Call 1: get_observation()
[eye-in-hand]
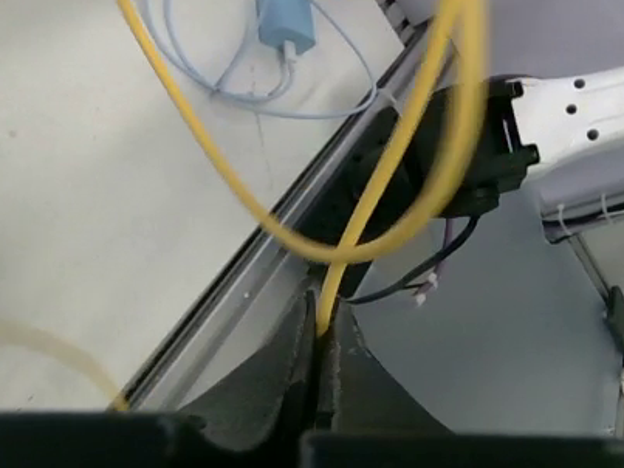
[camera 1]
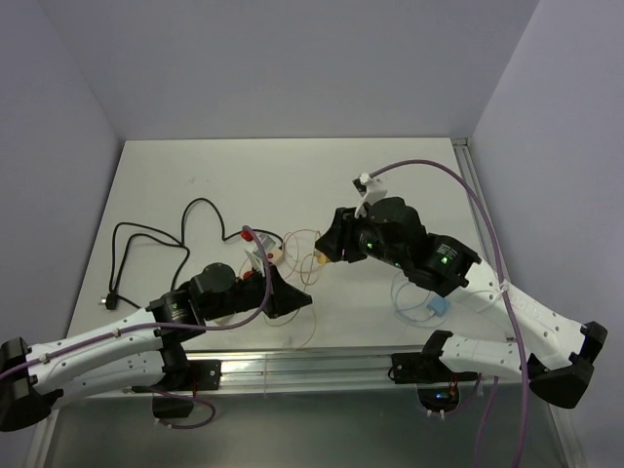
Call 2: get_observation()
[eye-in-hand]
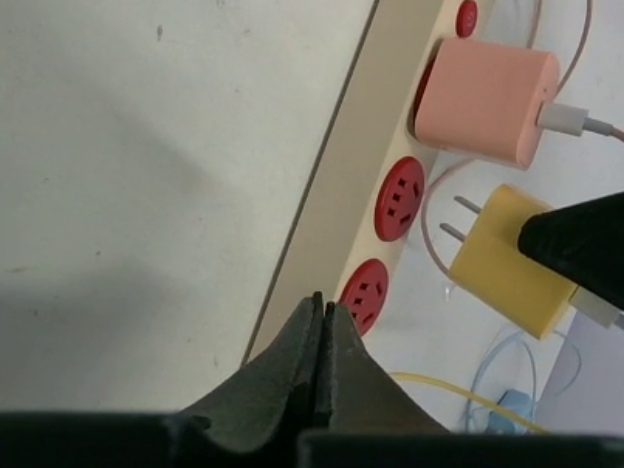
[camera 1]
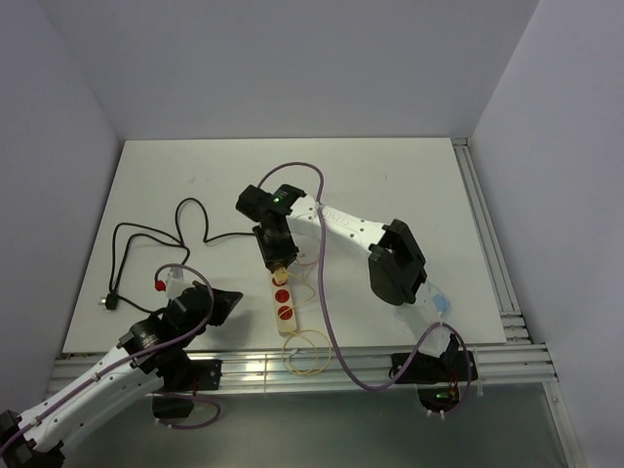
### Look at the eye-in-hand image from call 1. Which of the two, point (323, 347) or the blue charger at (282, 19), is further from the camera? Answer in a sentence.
When point (323, 347) and the blue charger at (282, 19) are compared by camera distance, the farther is the blue charger at (282, 19).

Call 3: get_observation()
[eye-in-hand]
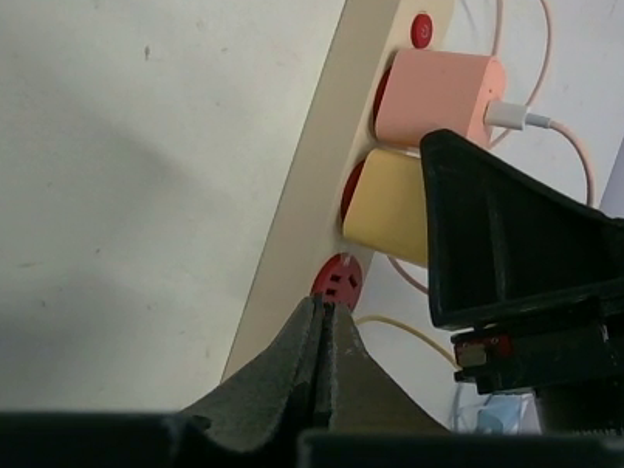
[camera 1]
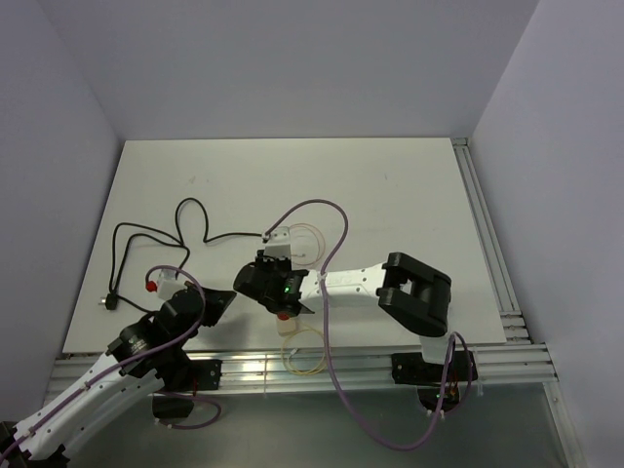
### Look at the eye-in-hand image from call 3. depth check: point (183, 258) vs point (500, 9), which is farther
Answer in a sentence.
Of point (183, 258) and point (500, 9), the one sitting further away is point (500, 9).

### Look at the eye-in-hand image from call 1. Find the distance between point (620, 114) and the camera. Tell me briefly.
From the lens, point (620, 114) is about 38.5 cm away.

